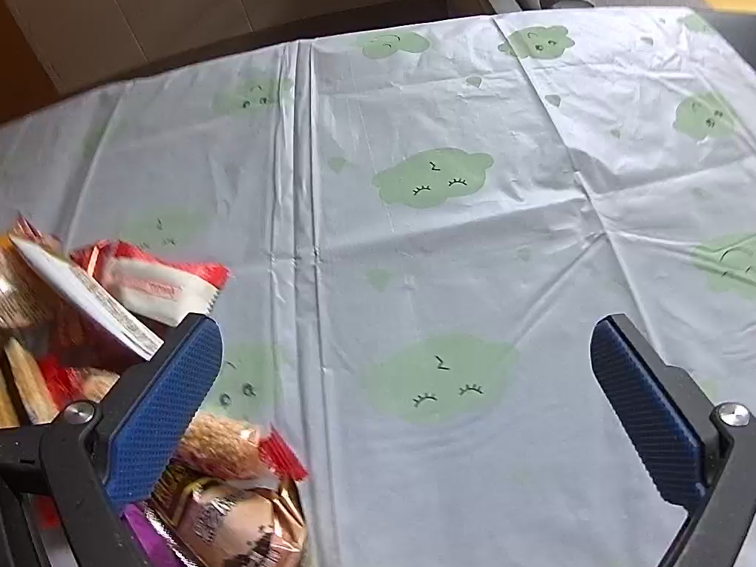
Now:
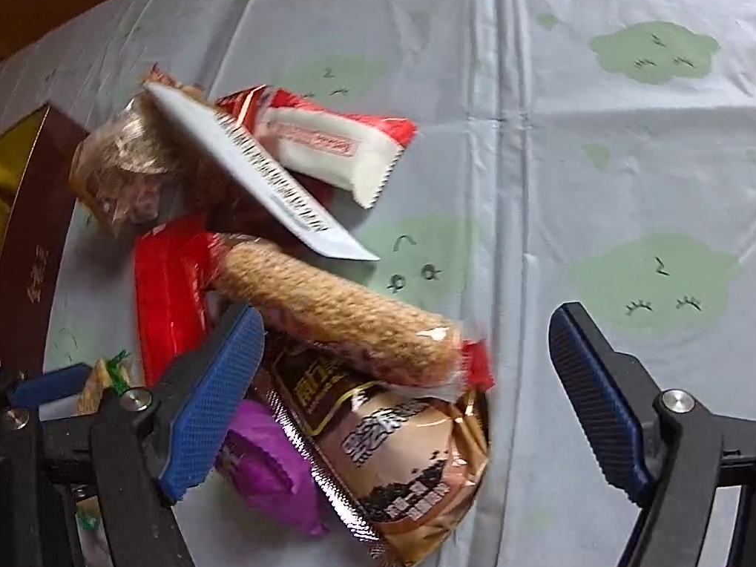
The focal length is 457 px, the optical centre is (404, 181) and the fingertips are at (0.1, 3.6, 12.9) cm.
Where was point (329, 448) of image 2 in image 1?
[186, 534]
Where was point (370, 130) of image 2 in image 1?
[190, 276]
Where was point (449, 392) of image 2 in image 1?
[269, 482]
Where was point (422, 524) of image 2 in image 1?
out of view
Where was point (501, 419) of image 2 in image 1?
[321, 500]
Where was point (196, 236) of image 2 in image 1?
[61, 370]
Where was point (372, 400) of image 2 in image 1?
[208, 491]
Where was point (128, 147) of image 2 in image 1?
[0, 307]
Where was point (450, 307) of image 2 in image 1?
[266, 416]
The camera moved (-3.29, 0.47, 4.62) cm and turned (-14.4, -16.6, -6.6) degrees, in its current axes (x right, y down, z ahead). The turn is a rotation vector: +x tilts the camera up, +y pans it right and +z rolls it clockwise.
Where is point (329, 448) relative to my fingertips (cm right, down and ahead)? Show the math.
Same point in image 1: (186, 534)
Lens distortion: too large to triangulate
Depth by eye ≈ 13.9 cm
Right of the camera ≈ -2.6 cm
Down from the camera ≈ 9.4 cm
From the fingertips = (right, down, depth) − fingertips = (-2.6, 9.4, 13.9) − (0.1, 3.6, 12.9) = (-2.7, 5.8, 1.0) cm
Between the fingers? no
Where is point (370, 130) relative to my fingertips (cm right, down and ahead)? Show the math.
Same point in image 1: (190, 276)
Lens distortion: too large to triangulate
Depth by eye ≈ 21.2 cm
Right of the camera = (x − centre x) × depth ÷ focal length = (370 − 404) × 21.2 ÷ 457 = -1.6 cm
Down from the camera = (y − centre y) × depth ÷ focal length = (130 − 181) × 21.2 ÷ 457 = -2.4 cm
From the fingertips = (right, down, depth) − fingertips = (-1.6, -2.4, 21.2) − (0.1, 3.6, 12.9) = (-1.7, -6.0, 8.3) cm
Between the fingers? no
